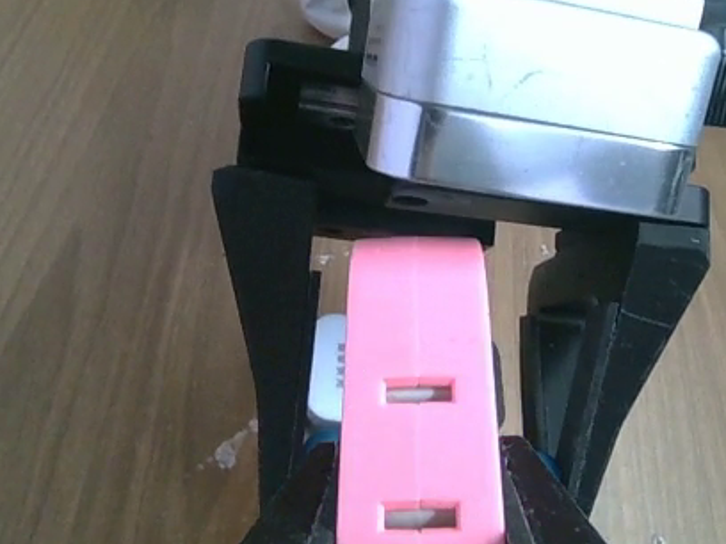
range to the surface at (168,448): 23.7 centimetres
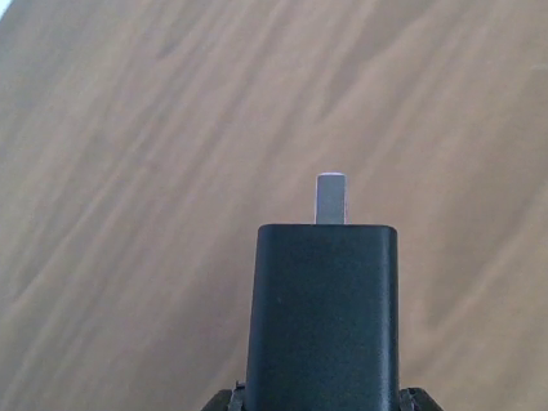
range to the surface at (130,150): 23.3 centimetres
